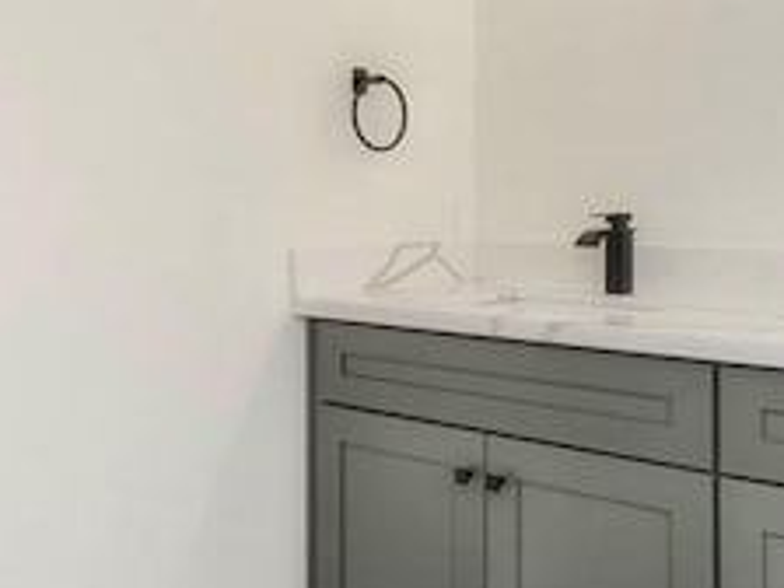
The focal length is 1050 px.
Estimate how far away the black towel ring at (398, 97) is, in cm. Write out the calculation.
Opposite edges: (379, 71), (379, 154)
Physical size ≈ 19.2 cm
Size in pixels = 154 - 71 = 83 px
Distance = focal length × physical size / size in pixels = 1050 × 19.2 / 83 = 242.9 cm
